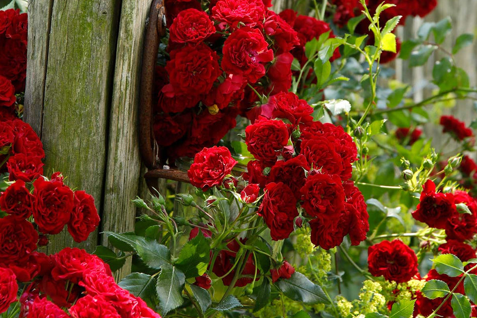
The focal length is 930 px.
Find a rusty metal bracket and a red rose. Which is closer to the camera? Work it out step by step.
Rusty metal bracket: pixel (147, 98), depth: about 98.3 cm
Red rose: pixel (278, 209), depth: about 86.8 cm
Comparison: 86.8 < 98.3
Answer: red rose
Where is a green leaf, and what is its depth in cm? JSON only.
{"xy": [144, 248], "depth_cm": 89.9}
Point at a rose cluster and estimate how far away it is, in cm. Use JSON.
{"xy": [214, 46], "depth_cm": 99.4}
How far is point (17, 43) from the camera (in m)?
1.010
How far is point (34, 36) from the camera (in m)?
0.977
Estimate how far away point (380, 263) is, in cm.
102.0
